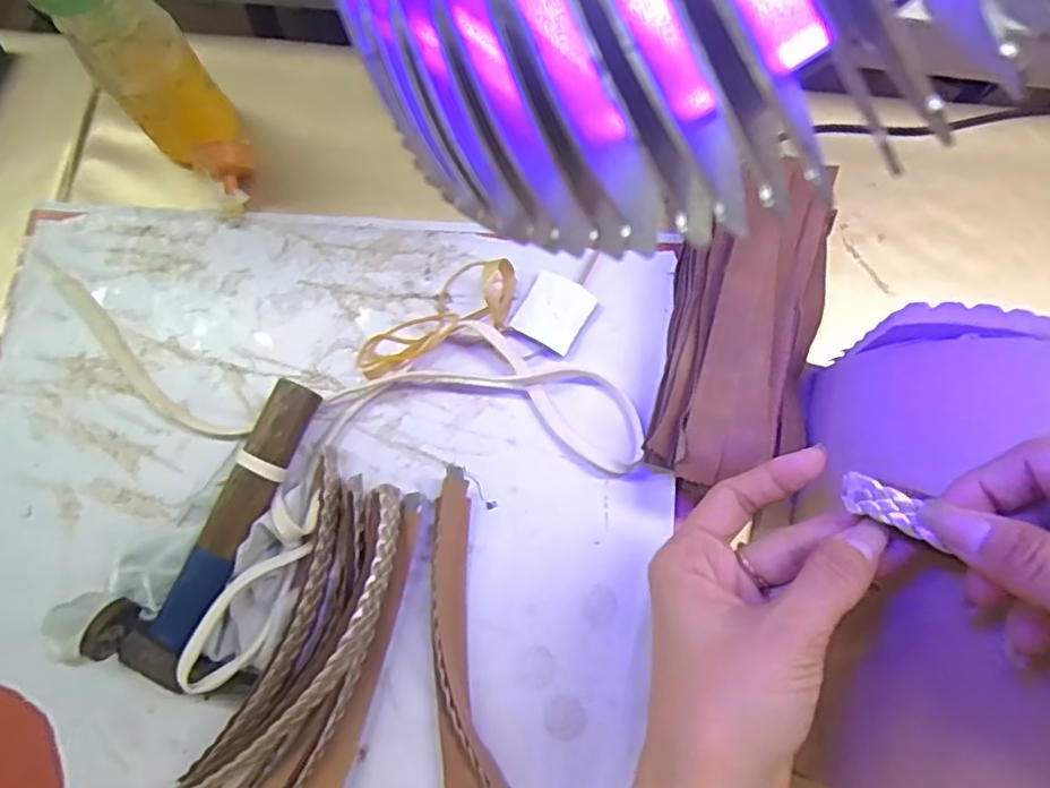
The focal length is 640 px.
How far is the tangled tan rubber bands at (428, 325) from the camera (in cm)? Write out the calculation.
Edges: (359, 349), (515, 287)
Physical span ≈ 9.5 cm
Span in the image = √((515 − 359)² + (349 − 287)²) = 168 px
Distance = focal length × physical span / span in the image = 640 × 9.5 / 168 = 36.2 cm
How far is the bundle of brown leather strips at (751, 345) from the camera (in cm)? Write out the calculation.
Edges: (785, 159), (742, 472)
Physical span ≈ 16.8 cm
Span in the image = √((785 − 742)² + (472 − 159)²) = 316 px
Distance = focal length × physical span / span in the image = 640 × 16.8 / 316 = 34.0 cm
